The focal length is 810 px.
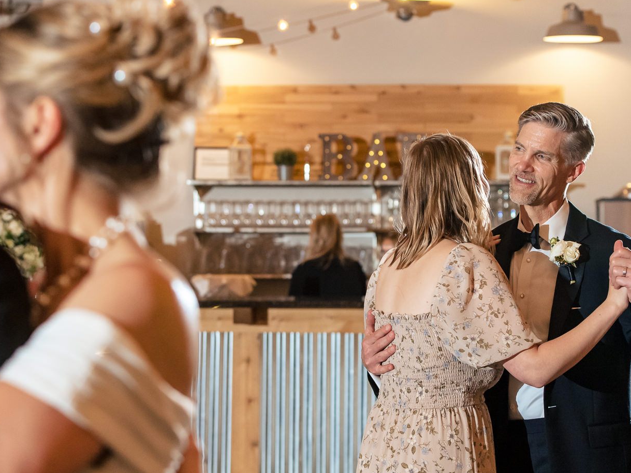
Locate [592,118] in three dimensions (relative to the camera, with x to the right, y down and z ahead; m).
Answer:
(2.47, -1.05, 7.24)

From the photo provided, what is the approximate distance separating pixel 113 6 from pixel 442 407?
4.83 ft

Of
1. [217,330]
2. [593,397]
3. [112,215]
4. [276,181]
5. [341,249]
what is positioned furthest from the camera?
[276,181]

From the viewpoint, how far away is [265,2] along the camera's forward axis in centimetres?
757

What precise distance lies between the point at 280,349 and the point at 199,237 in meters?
3.21

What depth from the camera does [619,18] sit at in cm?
728

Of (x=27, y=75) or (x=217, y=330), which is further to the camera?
(x=217, y=330)

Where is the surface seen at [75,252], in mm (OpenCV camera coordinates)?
(-258, 18, 874)

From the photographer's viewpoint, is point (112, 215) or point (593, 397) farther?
point (593, 397)

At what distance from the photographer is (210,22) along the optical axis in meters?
7.22

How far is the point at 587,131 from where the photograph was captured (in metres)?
2.39

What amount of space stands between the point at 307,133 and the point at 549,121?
203 inches

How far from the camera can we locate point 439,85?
7.37m

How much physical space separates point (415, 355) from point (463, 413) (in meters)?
0.19

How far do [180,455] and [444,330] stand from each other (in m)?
1.20

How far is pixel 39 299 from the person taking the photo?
89 centimetres

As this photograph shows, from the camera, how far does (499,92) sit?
286 inches

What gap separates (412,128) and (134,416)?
6721 mm

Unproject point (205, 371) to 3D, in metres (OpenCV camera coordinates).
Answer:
(-0.60, 0.74, 4.43)

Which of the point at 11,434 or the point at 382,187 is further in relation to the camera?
the point at 382,187

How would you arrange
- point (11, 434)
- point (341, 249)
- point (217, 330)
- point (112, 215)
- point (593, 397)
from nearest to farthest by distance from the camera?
point (11, 434) → point (112, 215) → point (593, 397) → point (217, 330) → point (341, 249)

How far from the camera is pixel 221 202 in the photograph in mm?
7214

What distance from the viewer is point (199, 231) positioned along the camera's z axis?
7.34m
